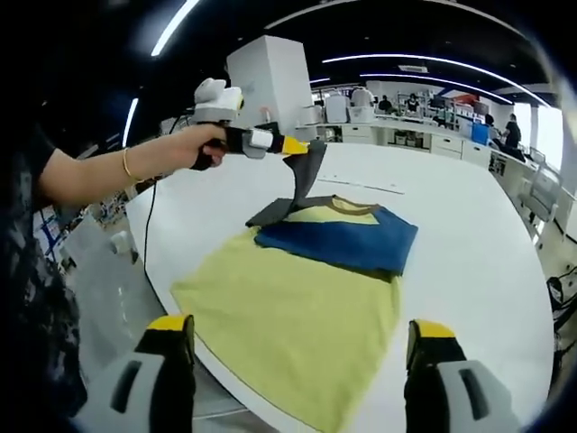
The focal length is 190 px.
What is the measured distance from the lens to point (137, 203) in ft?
3.194

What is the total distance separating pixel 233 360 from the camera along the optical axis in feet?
0.646

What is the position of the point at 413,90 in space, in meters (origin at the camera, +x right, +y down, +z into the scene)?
(3.476, -4.229, 3.757)

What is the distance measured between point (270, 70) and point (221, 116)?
291.2 centimetres

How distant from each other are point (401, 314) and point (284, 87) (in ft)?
10.490

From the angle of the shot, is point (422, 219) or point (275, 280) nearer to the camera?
point (275, 280)

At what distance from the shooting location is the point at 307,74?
261.3cm

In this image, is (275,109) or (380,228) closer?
(380,228)

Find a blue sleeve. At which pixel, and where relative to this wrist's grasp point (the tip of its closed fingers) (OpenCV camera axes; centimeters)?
(338, 239), offset (6.5, -4.0, 22.2)

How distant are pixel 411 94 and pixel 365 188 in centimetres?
604.8

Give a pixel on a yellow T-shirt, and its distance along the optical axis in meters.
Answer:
(288, 307), 0.256 meters

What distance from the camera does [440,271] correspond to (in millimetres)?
248

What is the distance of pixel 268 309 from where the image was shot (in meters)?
0.257

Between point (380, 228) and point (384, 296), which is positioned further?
point (380, 228)

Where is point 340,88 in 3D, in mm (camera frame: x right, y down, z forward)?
(1273, -4265, 4443)

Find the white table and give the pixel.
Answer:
(469, 253)

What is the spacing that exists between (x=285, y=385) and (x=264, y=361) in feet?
0.138

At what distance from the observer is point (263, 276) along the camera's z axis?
1.025 ft

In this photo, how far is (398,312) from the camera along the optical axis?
8.44 inches

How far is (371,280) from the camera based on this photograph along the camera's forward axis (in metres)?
0.267
